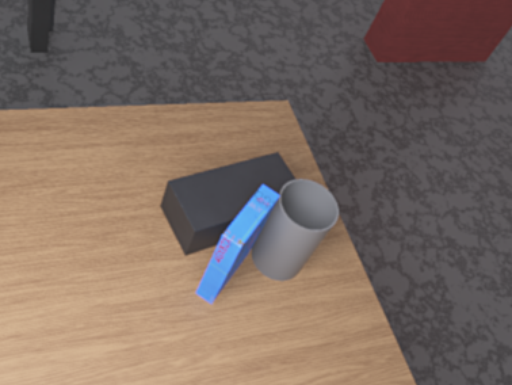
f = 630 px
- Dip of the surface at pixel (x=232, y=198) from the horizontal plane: 0 degrees
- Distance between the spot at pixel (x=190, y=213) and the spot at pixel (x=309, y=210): 19.4 centimeters
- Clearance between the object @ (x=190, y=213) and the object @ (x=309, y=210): 0.8 centimeters
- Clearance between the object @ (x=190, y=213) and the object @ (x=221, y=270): 0.7 centimeters
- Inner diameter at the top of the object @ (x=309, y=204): 9.0 centimeters
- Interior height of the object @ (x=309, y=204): 15.3 centimeters
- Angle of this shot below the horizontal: 50 degrees
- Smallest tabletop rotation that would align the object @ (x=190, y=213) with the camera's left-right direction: 30 degrees
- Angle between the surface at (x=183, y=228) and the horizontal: 90 degrees
